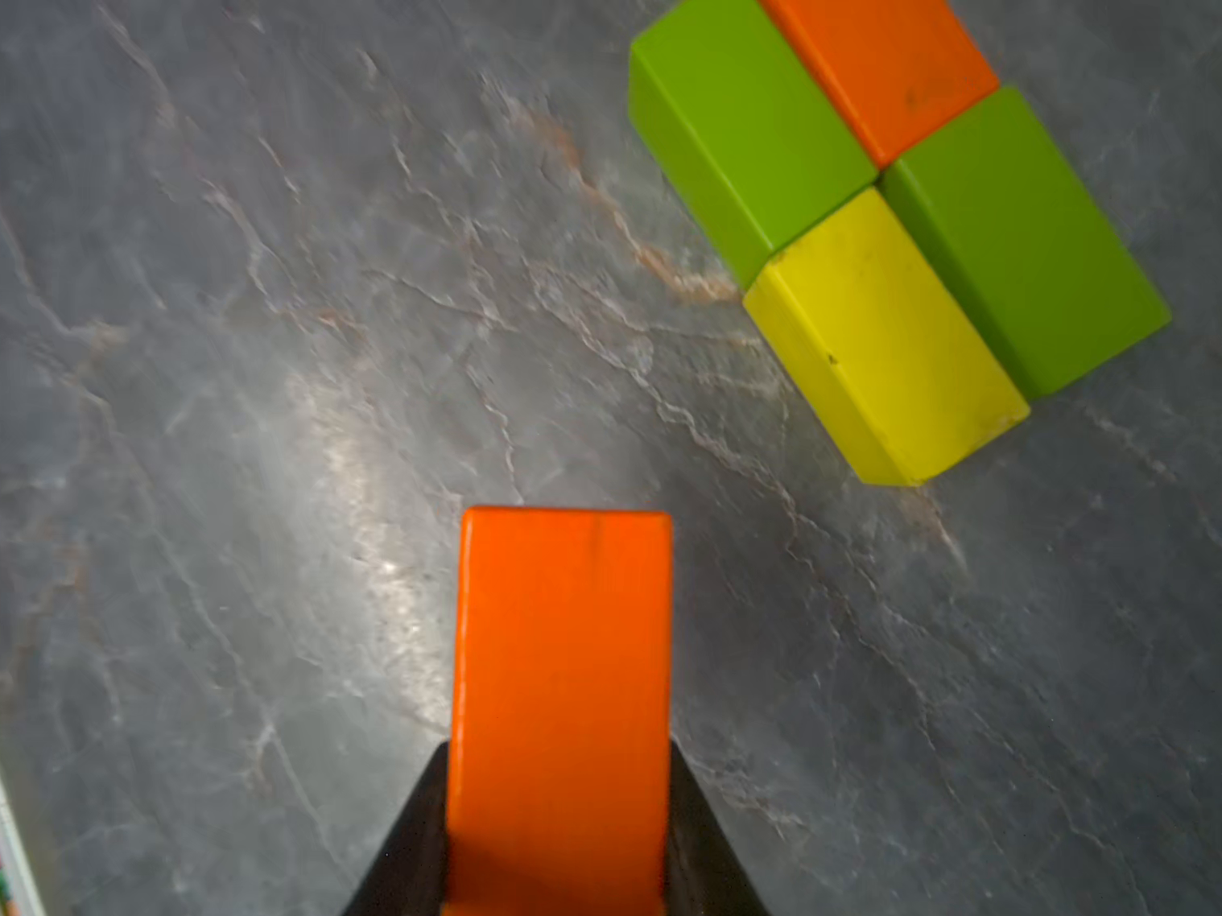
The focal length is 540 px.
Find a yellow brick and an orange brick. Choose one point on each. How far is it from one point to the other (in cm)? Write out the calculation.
Yellow brick: pixel (883, 335), depth ≈ 12.4 cm
Orange brick: pixel (883, 76), depth ≈ 12.6 cm
Offset across the image ≈ 5.6 cm
Depth offset = 12.6 - 12.4 = 0.2 cm
Total distance = √(offset across the image² + depth offset²) = √(5.6² + 0.2²) = 5.6 cm
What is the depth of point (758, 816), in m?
0.155
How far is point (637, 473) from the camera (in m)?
0.161
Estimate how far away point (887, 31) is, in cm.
12.6
